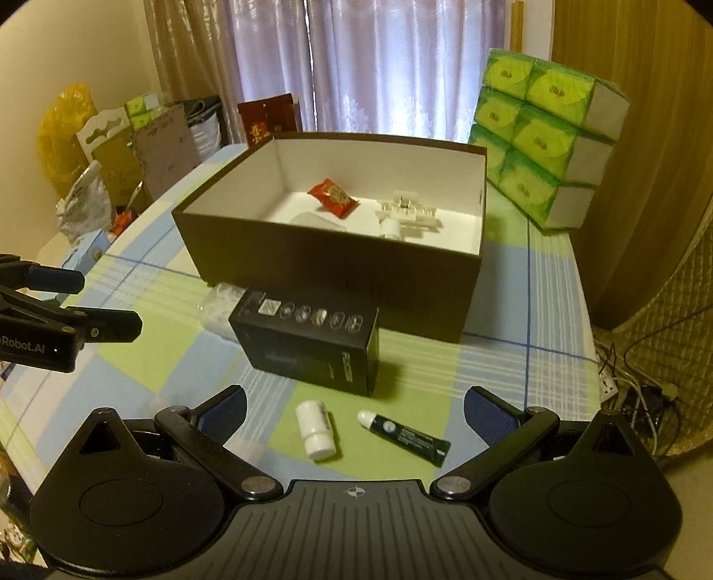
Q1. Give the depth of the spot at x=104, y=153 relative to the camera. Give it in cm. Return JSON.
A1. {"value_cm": 94}

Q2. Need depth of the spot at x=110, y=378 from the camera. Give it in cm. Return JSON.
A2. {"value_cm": 32}

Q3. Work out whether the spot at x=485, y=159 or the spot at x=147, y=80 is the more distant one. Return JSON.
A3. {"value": "spot at x=147, y=80"}

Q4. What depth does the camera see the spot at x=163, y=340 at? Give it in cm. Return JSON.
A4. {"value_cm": 36}

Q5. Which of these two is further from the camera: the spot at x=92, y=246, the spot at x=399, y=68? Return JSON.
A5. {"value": "spot at x=399, y=68"}

